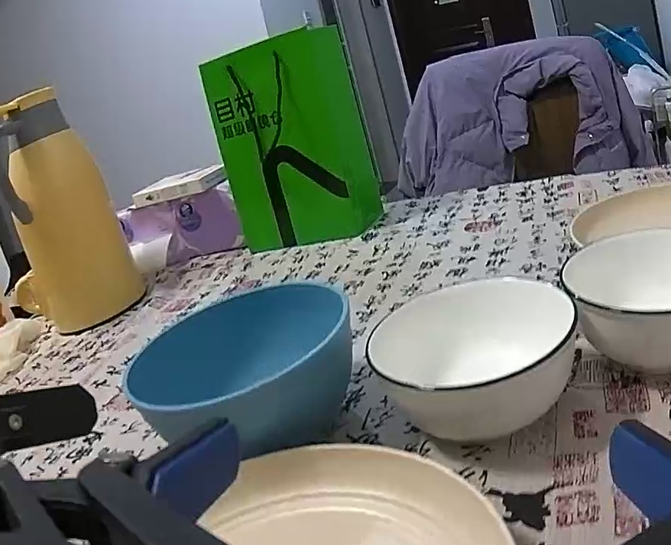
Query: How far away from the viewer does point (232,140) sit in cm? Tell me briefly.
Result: 74.9 cm.
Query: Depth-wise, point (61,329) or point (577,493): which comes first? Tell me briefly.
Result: Point (577,493), I think.
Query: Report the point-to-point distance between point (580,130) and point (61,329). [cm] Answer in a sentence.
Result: They're about 109.1 cm apart.
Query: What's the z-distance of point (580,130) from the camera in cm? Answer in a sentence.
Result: I'd estimate 115.7 cm.
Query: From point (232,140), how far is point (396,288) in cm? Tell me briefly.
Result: Around 34.9 cm.
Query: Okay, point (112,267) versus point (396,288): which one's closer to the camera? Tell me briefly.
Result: Point (396,288), by the look of it.
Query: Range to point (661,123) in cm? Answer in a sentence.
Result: It's about 175.6 cm away.
